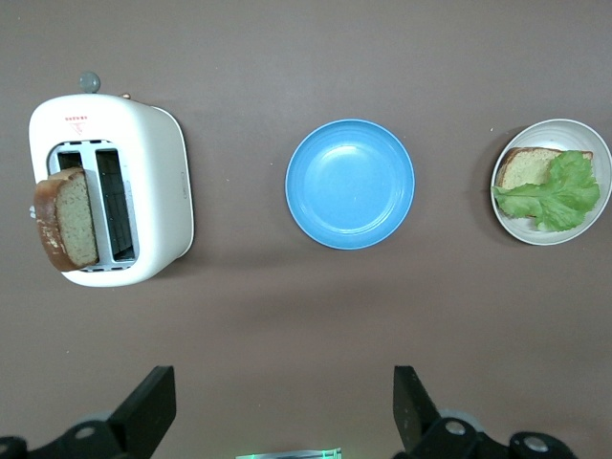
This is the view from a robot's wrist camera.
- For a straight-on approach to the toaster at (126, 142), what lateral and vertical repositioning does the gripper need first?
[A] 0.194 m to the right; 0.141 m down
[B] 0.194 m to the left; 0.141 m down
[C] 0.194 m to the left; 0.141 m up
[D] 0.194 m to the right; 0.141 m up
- [C] 0.194 m to the left; 0.141 m up
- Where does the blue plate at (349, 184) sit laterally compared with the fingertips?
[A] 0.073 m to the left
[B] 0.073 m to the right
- [B] 0.073 m to the right
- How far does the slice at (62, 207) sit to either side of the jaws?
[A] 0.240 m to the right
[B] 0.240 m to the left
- [B] 0.240 m to the left
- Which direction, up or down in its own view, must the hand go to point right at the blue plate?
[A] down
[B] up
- [B] up
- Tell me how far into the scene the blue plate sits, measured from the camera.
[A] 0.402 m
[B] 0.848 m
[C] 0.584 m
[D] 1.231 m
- [C] 0.584 m
